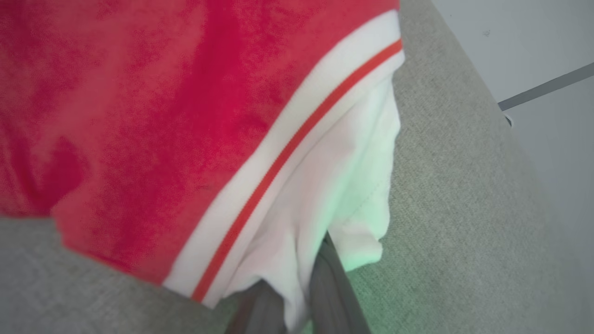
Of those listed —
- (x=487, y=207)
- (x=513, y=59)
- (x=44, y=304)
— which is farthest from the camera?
(x=513, y=59)

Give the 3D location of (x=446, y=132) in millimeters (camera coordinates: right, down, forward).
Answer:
(97, -22, 146)

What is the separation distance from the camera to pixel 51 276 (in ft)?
0.220

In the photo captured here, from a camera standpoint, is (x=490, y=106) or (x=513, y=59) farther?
(x=513, y=59)

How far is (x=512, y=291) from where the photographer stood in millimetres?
150

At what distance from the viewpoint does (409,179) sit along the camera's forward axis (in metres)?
0.125

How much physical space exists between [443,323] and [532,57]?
1.214ft

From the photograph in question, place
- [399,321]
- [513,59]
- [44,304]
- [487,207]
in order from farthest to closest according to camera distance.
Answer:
1. [513,59]
2. [487,207]
3. [399,321]
4. [44,304]

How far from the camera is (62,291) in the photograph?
0.068 m

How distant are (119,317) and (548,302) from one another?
284 millimetres

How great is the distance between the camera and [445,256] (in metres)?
0.127

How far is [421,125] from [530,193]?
13.7 cm

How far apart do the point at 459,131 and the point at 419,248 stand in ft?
0.283

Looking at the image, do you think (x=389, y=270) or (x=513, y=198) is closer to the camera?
(x=389, y=270)

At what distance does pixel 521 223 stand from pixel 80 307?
0.850ft

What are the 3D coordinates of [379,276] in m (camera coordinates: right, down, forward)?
(0.040, 0.052, 0.108)

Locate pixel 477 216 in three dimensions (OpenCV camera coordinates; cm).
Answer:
(11.6, 3.2, 14.5)

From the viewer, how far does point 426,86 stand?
0.147m

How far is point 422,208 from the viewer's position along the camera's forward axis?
0.126 metres

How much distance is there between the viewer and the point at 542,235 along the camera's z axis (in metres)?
0.182

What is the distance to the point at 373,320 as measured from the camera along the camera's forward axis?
104 millimetres

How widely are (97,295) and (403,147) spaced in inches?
5.69

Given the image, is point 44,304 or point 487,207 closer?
point 44,304
